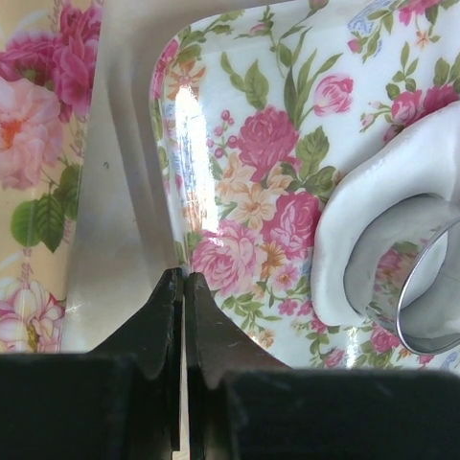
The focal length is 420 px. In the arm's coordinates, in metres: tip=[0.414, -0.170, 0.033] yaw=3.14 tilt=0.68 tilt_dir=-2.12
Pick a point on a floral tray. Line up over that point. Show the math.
Floral tray: at (293, 81)
Going straight down, the gripper lands at: (171, 271)
Gap right in the image ≈ 0.048 m
Gap up in the image ≈ 0.070 m
Image right, in the arm's axes = (cos(yaw), sin(yaw)) = (cos(3.14), sin(3.14)) = (-1.000, 0.002)
Image up, in the arm's axes = (-sin(yaw), cos(yaw)) = (-0.002, -1.000)
Move = gap right × image right + gap up × image up = 0.048 × (-1.000, 0.002) + 0.070 × (-0.002, -1.000) = (-0.048, -0.070) m
Goal = tip + move = (0.414, -0.170) + (-0.048, -0.070) = (0.366, -0.240) m
Length of the move = √((-0.048)² + (-0.070)²) = 0.085 m
Lined up before moving (within 0.02 m)? 0.085 ≥ 0.02, so no
